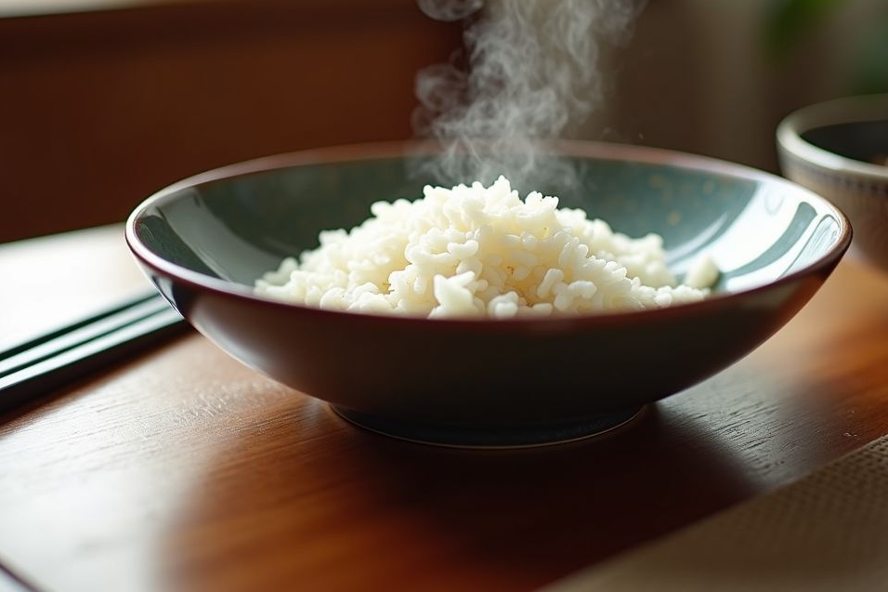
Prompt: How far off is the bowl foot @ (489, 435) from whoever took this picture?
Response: 49.6 cm

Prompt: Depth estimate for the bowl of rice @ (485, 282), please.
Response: 49.1 cm

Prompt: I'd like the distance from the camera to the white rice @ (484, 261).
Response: 49.9 cm

